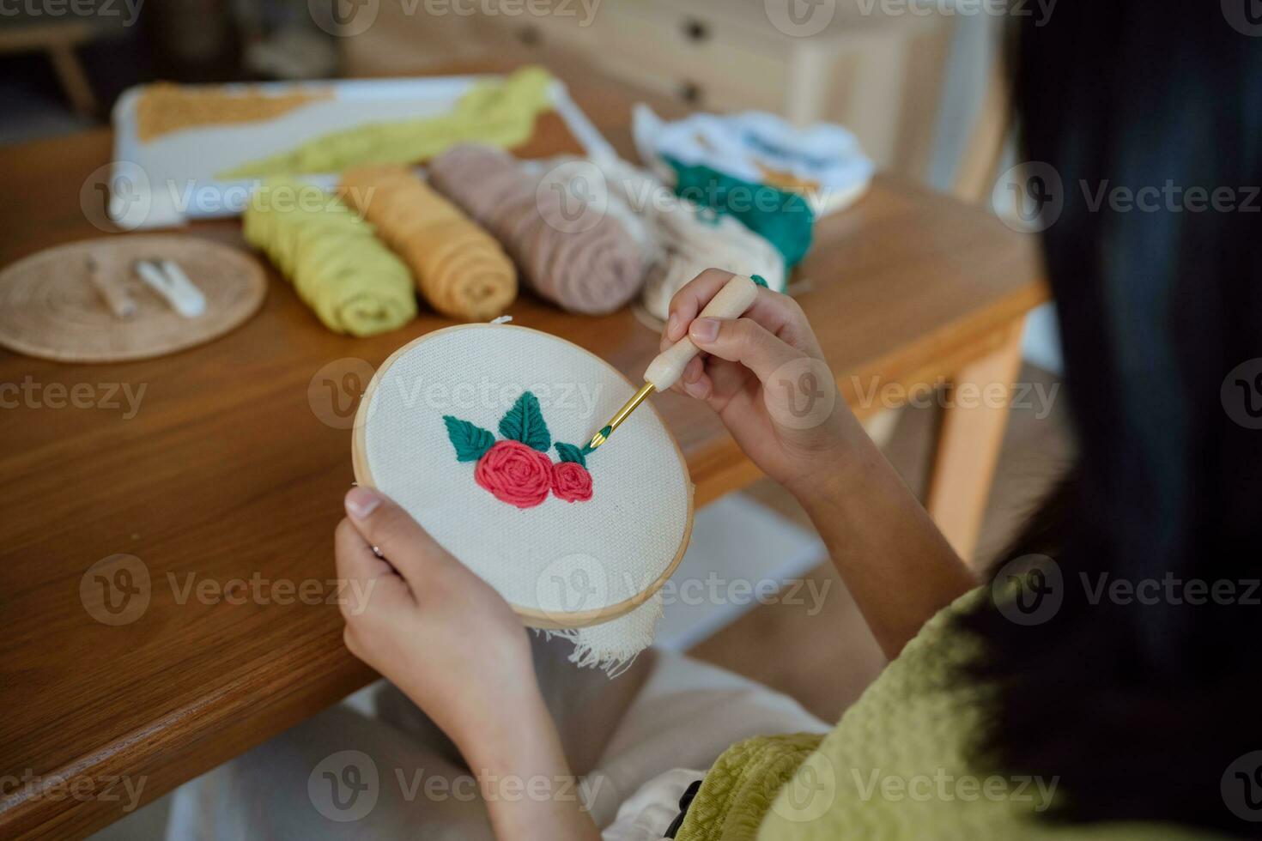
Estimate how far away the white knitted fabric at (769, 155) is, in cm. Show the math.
Edges: (632, 135), (873, 175)
True size ≈ 30.5 cm
Size in pixels = √((873 − 632)² + (175 − 135)²) = 244 px
Focal length ≈ 960 px
Distance = focal length × true size ÷ size in pixels = 960 × 30.5 ÷ 244 = 120.0 cm
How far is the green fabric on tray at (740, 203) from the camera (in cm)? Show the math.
Edges: (667, 156), (808, 251)
True size ≈ 17.5 cm
Size in pixels = √((808 − 667)² + (251 − 156)²) = 170 px
Distance = focal length × true size ÷ size in pixels = 960 × 17.5 ÷ 170 = 98.8 cm
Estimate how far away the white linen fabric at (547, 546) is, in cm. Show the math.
Edges: (372, 374), (659, 614)
True size ≈ 23.4 cm
Size in pixels = √((659 − 372)² + (614 − 374)²) = 374 px
Distance = focal length × true size ÷ size in pixels = 960 × 23.4 ÷ 374 = 60.1 cm
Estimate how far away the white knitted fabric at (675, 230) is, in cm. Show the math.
Edges: (535, 165), (780, 291)
True size ≈ 26.6 cm
Size in pixels = √((780 − 535)² + (291 − 165)²) = 276 px
Distance = focal length × true size ÷ size in pixels = 960 × 26.6 ÷ 276 = 92.5 cm
